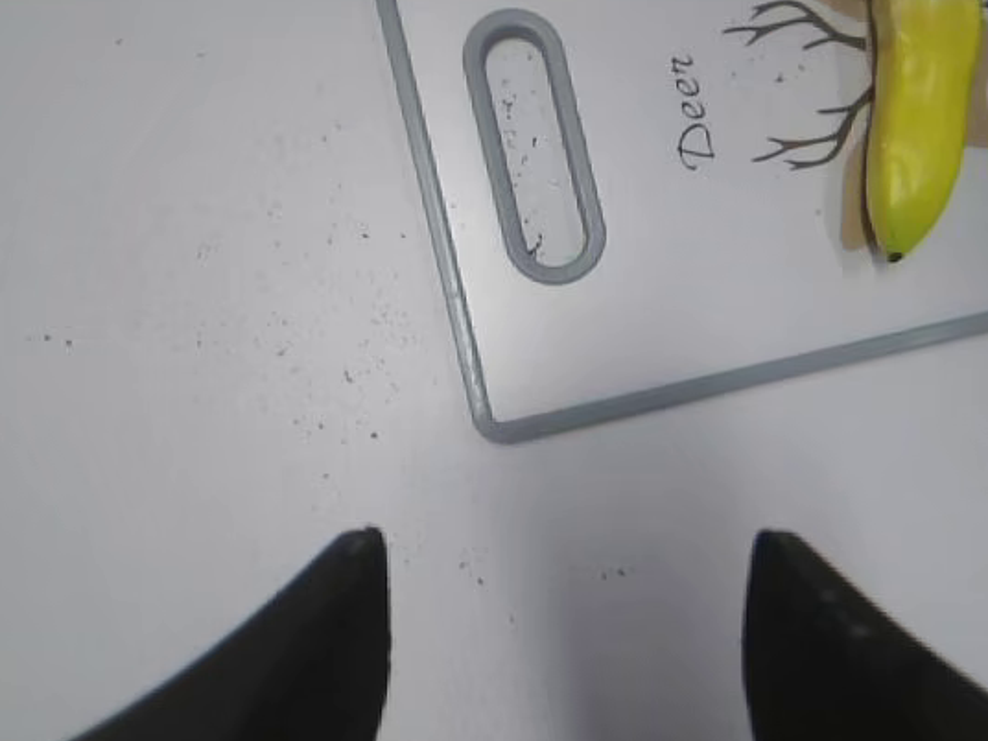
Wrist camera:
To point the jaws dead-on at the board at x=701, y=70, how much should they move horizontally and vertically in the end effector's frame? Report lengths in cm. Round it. Right: 5cm; up: 5cm.
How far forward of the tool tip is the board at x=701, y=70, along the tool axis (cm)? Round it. ~27cm.
